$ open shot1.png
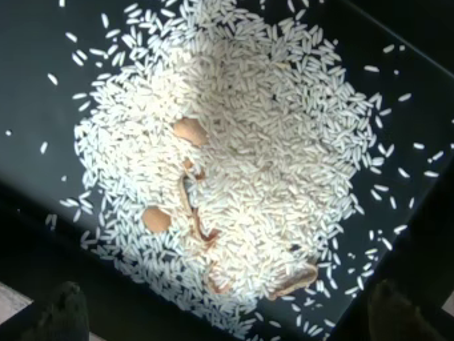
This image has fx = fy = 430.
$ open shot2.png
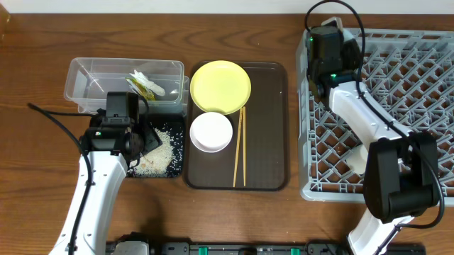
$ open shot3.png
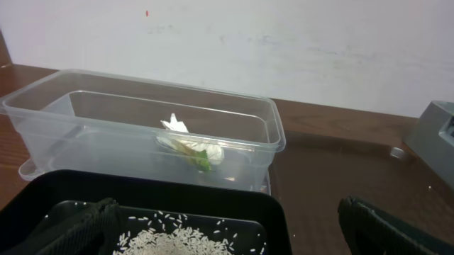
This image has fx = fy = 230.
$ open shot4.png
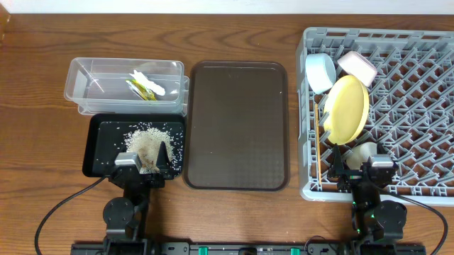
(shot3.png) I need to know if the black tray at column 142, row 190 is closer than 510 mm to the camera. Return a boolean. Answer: True
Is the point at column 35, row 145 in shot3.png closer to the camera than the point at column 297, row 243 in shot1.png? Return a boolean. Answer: False
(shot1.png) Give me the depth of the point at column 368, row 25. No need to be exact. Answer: Around 197 mm
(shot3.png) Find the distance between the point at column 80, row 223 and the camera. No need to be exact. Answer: Around 71 mm
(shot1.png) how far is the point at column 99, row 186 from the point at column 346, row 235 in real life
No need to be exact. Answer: Around 122 mm
